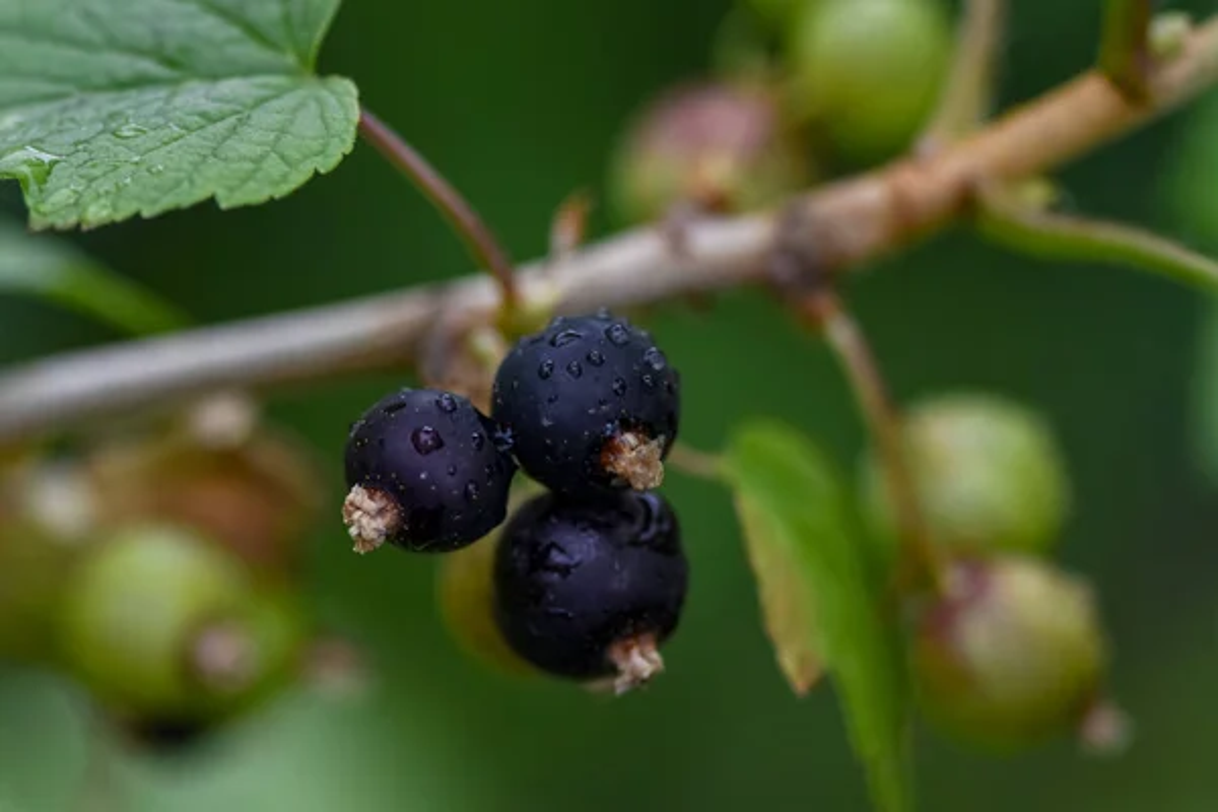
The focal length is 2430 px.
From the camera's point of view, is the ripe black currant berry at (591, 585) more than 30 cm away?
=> nope
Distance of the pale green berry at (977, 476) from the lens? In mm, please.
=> 146 mm
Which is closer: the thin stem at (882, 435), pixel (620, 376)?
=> pixel (620, 376)
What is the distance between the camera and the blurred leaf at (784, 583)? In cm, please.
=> 12.6 cm
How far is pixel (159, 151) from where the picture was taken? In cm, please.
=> 11.2 cm
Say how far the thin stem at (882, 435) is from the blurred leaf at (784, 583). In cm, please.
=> 2.0 cm
